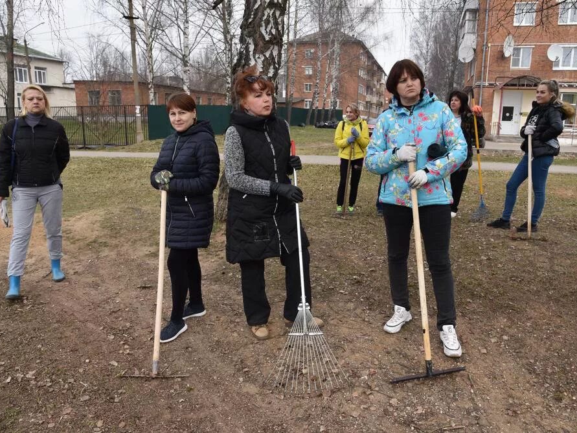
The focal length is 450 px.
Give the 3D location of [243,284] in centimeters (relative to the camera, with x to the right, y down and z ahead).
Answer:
(-33, 50, 330)

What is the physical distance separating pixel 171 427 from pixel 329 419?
875 mm

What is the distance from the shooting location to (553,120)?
5.30m

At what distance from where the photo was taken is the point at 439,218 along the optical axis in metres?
2.94

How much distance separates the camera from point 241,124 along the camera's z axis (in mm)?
3019

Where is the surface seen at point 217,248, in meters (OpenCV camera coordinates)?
(-0.86, 0.39, 5.45)

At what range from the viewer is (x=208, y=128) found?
3.32m

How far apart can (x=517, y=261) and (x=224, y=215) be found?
360 cm

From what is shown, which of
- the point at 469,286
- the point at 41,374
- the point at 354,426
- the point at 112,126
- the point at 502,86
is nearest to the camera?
the point at 354,426

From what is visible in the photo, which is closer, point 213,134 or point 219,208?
point 213,134

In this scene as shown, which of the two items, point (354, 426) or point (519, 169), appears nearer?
point (354, 426)

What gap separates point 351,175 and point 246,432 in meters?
5.05

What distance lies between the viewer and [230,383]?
9.36 ft

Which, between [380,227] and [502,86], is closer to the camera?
[380,227]

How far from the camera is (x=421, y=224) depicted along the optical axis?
3.04 metres

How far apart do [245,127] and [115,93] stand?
40813mm

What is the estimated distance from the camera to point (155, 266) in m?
5.06

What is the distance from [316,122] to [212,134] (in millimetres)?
38165

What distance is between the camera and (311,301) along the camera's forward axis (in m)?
3.61

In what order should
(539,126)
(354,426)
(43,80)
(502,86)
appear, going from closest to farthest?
(354,426) → (539,126) → (502,86) → (43,80)

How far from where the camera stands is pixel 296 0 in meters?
24.4

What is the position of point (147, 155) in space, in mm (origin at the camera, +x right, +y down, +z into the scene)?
(-4731, -2031, 15065)

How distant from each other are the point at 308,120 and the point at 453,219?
3321cm
